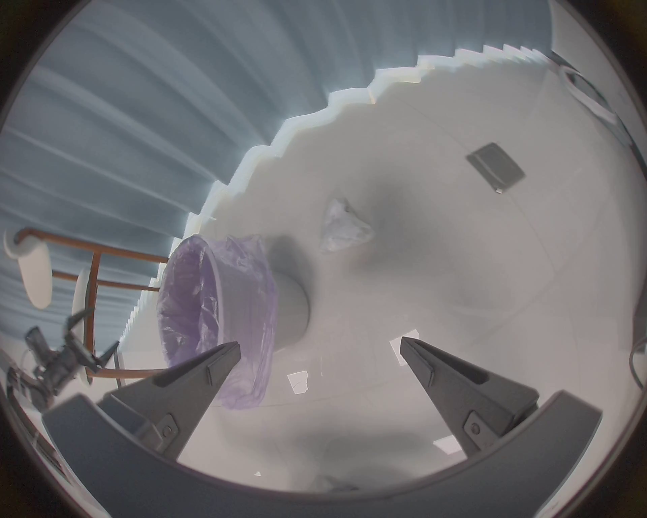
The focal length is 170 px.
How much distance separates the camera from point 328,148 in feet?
1.526

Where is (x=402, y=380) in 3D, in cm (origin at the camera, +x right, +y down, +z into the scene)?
(15.4, 23.5, 27.7)

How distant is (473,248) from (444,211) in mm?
96

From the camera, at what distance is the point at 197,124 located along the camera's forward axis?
386 millimetres

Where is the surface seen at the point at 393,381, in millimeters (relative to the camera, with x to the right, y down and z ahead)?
(137, 239, 284)

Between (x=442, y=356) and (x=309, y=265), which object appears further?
(x=309, y=265)

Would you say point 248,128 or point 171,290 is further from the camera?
point 248,128

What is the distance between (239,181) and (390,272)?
63.6cm

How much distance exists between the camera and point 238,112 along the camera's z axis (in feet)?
1.254

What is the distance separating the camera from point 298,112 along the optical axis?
49.5 cm

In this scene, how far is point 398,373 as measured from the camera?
0.284 meters

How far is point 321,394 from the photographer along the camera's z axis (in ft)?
1.087

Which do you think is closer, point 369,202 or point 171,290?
point 171,290

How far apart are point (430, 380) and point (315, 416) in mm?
413

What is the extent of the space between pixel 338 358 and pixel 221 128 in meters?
0.767

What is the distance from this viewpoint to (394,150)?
0.379 m

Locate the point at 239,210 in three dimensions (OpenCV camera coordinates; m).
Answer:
(-0.294, -0.172, 0.568)

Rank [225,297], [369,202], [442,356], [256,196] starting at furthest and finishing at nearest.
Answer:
[256,196] > [369,202] > [225,297] > [442,356]

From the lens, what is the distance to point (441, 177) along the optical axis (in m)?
0.322

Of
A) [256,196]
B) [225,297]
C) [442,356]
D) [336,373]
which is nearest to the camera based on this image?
[442,356]

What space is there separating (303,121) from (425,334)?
743 mm

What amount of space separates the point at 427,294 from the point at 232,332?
0.323m

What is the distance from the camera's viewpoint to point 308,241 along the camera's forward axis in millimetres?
425
